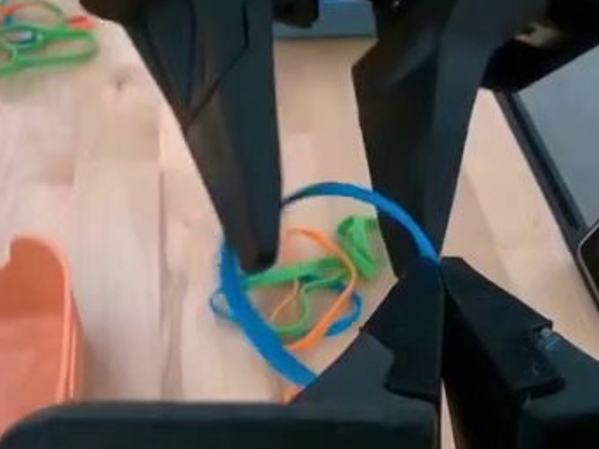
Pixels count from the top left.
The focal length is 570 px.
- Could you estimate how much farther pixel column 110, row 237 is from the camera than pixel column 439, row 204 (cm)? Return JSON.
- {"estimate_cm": 19.8}
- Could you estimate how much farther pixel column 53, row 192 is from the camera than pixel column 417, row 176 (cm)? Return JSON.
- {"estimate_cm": 21.2}
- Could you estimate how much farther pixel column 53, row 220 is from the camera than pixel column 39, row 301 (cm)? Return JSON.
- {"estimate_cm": 4.8}
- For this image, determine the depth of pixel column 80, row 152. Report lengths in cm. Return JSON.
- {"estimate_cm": 35.6}
